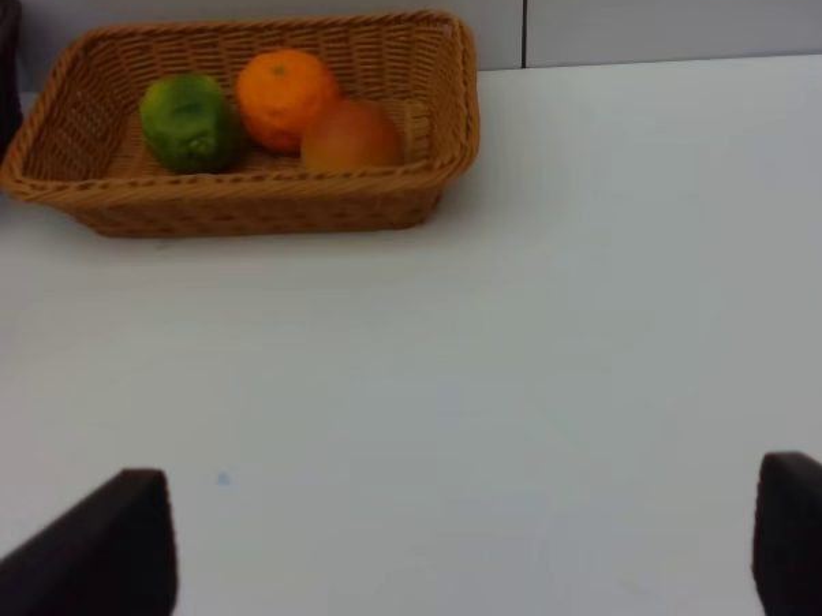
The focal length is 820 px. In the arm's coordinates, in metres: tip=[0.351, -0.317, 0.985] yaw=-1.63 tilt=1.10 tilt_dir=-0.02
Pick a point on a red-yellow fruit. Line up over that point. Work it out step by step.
Red-yellow fruit: at (350, 134)
Where the gripper would land: below the image
Gap right in the image ≈ -0.071 m
Gap up in the image ≈ 0.360 m
Image right, in the arm's axes = (cos(yaw), sin(yaw)) = (cos(-1.63), sin(-1.63)) = (-0.059, -0.998)
Image up, in the arm's axes = (-sin(yaw), cos(yaw)) = (0.998, -0.059)
Move = gap right · image right + gap up · image up = -0.071 · (-0.059, -0.998) + 0.360 · (0.998, -0.059) = (0.363, 0.050) m
Goal = tip + move = (0.351, -0.317) + (0.363, 0.050) = (0.714, -0.267) m
Distance to move = √(0.363² + 0.050²) = 0.366 m
Lined up to begin with (within 0.02 m)? 0.366 ≥ 0.02, so no
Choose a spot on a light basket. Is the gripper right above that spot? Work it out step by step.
Light basket: at (246, 209)
Where the gripper would land: below the image
Gap right in the image ≈ -0.138 m
Gap up in the image ≈ 0.321 m
Image right, in the arm's axes = (cos(yaw), sin(yaw)) = (cos(-1.63), sin(-1.63)) = (-0.059, -0.998)
Image up, in the arm's axes = (-sin(yaw), cos(yaw)) = (0.998, -0.059)
Move = gap right · image right + gap up · image up = -0.138 · (-0.059, -0.998) + 0.321 · (0.998, -0.059) = (0.329, 0.119) m
Goal = tip + move = (0.351, -0.317) + (0.329, 0.119) = (0.680, -0.198) m
Distance to move = √(0.329² + 0.119²) = 0.350 m
Lined up (within 0.02 m)? 0.350 ≥ 0.02, so no
